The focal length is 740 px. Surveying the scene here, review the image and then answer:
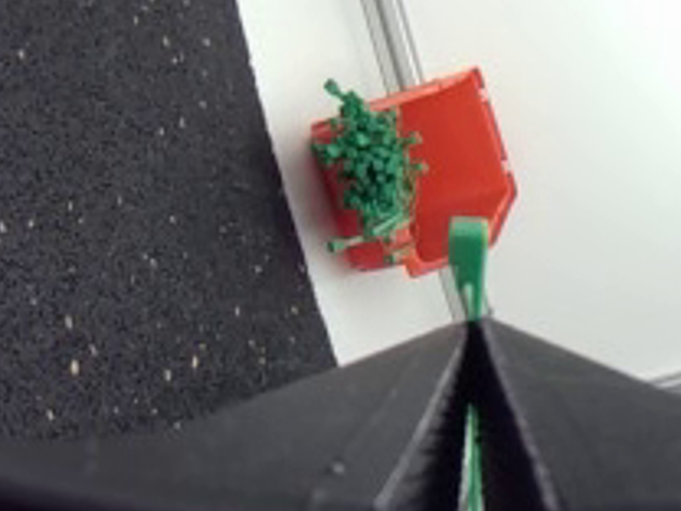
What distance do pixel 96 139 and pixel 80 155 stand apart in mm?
18

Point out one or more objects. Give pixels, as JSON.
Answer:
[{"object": "tie", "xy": [473, 263]}]

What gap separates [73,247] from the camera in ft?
1.090

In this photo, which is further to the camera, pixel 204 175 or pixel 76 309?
pixel 204 175

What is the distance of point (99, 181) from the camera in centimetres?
35.8

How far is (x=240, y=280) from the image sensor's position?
0.463m

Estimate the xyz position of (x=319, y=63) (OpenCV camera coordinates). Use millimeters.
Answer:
(-23, -180, 688)

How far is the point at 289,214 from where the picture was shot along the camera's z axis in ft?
1.773

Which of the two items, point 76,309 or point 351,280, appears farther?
point 351,280

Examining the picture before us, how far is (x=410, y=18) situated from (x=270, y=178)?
0.444 metres

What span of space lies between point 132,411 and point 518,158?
63.6cm

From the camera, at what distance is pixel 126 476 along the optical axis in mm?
46

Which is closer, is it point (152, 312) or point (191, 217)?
point (152, 312)

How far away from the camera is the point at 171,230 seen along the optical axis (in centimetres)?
40.6

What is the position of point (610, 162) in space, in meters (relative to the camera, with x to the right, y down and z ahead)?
(0.315, -0.106, 0.824)

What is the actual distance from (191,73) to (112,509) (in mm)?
442

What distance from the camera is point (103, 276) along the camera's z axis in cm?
34.7

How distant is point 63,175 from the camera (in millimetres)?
335
